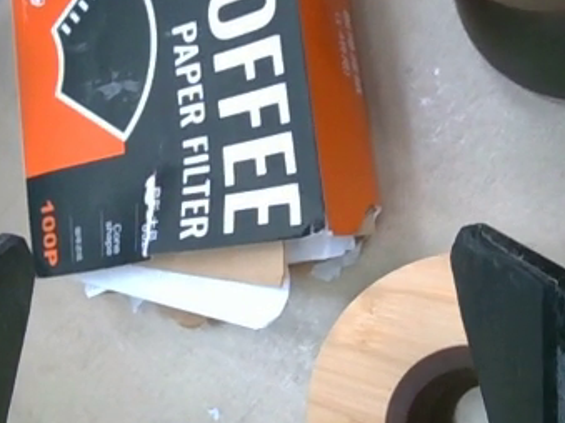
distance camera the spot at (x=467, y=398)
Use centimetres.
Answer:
Depth: 25.2 centimetres.
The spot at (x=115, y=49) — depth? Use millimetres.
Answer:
It's 276 millimetres away.
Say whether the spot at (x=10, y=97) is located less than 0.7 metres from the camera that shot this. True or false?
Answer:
True.
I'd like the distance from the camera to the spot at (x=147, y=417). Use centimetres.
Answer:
Close to 32.2 centimetres.
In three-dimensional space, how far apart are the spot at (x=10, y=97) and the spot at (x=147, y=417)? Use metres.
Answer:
0.186 metres or so.
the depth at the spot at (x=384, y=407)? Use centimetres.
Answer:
Depth: 24.7 centimetres.
